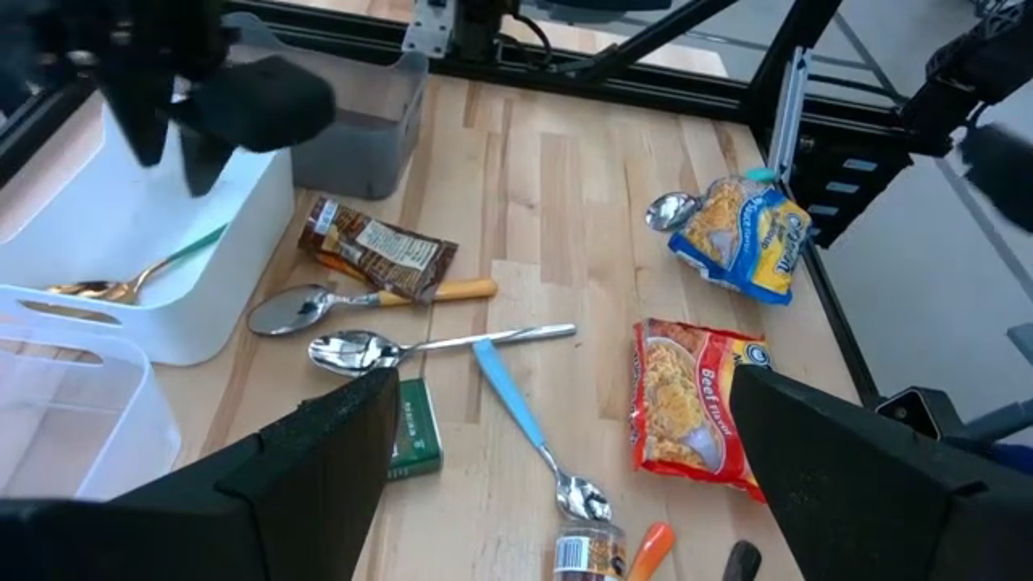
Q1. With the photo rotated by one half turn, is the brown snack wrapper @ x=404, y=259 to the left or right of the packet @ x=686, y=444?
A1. right

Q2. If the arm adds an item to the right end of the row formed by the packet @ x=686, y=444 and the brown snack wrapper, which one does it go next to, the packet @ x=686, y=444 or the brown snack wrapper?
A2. the packet

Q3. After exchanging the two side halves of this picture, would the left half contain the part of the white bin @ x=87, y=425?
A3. no

